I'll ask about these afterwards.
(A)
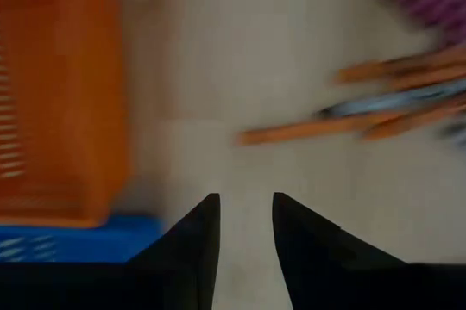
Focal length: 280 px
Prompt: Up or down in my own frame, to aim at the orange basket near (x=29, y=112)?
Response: up

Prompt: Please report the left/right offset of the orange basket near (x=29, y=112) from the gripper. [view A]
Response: left 15.3 cm

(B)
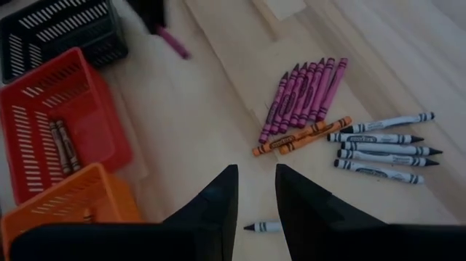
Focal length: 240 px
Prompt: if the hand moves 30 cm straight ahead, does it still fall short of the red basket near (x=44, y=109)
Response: nope

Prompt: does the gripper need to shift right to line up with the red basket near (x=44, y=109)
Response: nope

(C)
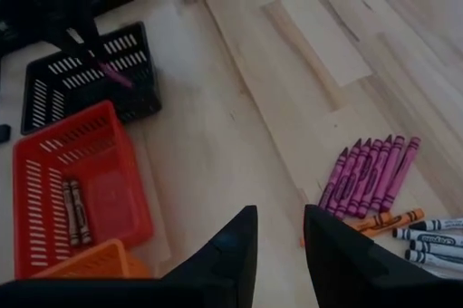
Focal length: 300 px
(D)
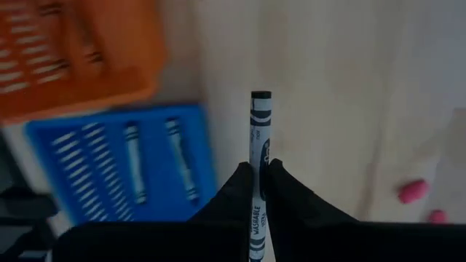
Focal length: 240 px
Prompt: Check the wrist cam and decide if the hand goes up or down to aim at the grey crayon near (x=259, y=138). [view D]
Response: up

